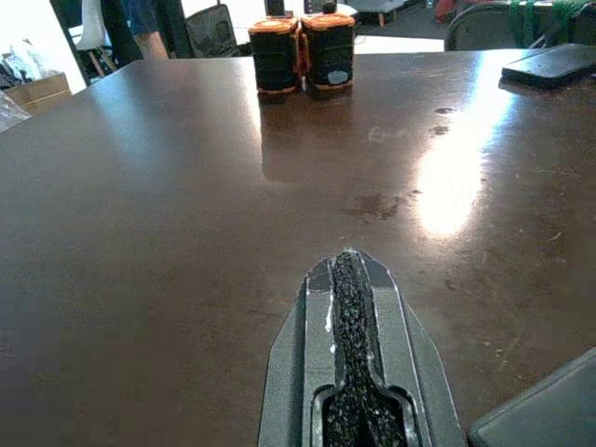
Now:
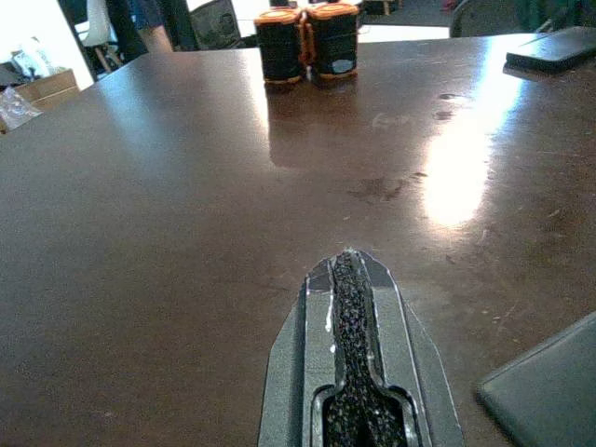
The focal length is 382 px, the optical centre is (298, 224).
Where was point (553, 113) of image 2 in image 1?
[551, 130]
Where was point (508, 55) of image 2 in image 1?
[504, 70]
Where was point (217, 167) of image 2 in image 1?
[207, 180]
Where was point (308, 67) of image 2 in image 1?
[303, 77]
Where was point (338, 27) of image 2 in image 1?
[334, 38]
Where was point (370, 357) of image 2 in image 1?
on the gripper
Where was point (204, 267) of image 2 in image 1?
[190, 289]
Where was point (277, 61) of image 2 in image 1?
[271, 71]
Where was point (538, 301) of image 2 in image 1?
[543, 332]
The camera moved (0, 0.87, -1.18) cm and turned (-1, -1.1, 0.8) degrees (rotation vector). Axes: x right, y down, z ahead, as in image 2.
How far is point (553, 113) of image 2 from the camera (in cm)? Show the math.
Match in image 1: (551, 130)
Lens distortion: small
With the camera's turn undone = (551, 130) rotated by (1, 1.1, -0.8) degrees = (561, 118)
Shift in x = 561 - 553 = 8 px, too small to triangulate
Depth by eye ≈ 37.7 cm
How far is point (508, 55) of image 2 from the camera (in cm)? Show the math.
Match in image 1: (504, 70)
Lens distortion: small
With the camera's turn undone = (504, 70) rotated by (1, 1.1, -0.8) degrees = (513, 58)
Shift in x = 513 - 508 = 5 px, too small to triangulate
Depth by eye ≈ 50.0 cm
